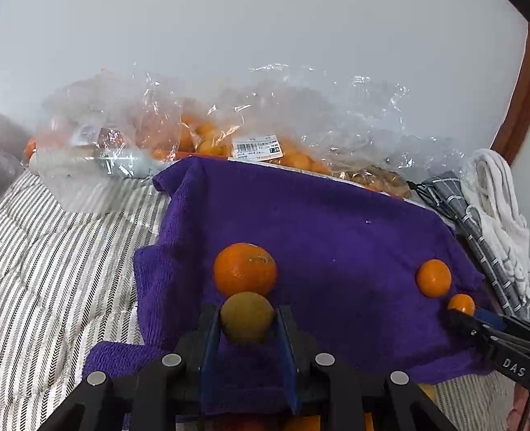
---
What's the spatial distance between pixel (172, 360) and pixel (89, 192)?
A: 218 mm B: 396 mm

A

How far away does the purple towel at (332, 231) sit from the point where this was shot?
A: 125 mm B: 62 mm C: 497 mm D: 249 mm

D

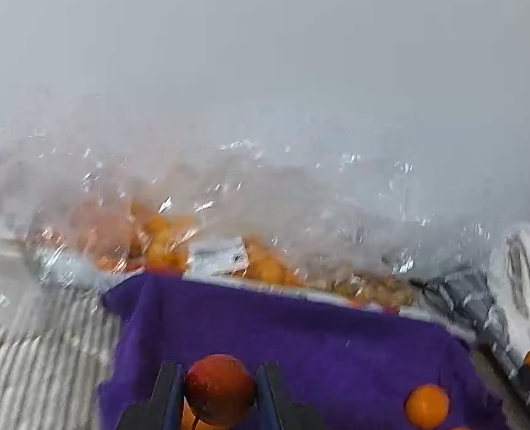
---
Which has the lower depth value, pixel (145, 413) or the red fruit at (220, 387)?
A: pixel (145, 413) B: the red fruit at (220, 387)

A

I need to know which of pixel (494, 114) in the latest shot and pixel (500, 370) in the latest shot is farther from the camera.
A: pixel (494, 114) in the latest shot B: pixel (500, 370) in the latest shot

A

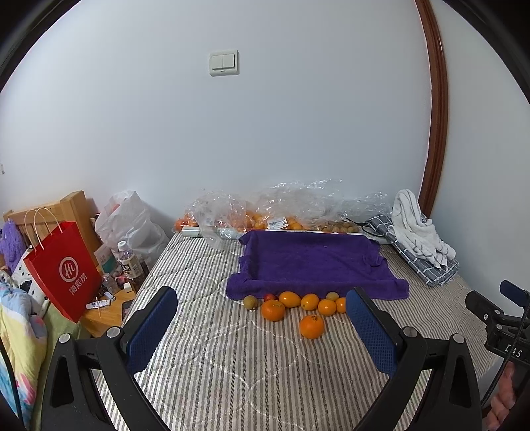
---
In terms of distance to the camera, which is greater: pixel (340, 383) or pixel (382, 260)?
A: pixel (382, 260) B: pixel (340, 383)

A

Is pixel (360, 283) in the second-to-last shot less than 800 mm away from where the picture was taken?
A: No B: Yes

B

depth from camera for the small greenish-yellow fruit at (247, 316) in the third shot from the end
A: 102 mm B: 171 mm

A

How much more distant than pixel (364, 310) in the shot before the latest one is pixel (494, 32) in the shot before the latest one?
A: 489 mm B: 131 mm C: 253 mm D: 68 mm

D

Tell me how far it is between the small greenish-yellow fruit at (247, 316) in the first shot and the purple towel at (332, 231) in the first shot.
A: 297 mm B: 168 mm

B

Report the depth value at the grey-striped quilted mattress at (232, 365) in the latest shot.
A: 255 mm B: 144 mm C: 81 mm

A

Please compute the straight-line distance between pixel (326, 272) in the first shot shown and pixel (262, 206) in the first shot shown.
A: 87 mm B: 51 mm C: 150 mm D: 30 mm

A

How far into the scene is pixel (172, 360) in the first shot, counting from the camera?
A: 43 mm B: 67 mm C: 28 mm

B

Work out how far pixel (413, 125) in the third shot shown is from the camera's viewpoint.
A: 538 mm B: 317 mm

A

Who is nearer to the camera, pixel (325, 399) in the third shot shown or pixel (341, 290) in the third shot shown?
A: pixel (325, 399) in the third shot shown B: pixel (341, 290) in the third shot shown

A

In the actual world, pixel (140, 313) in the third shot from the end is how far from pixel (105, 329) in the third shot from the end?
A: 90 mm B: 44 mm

B

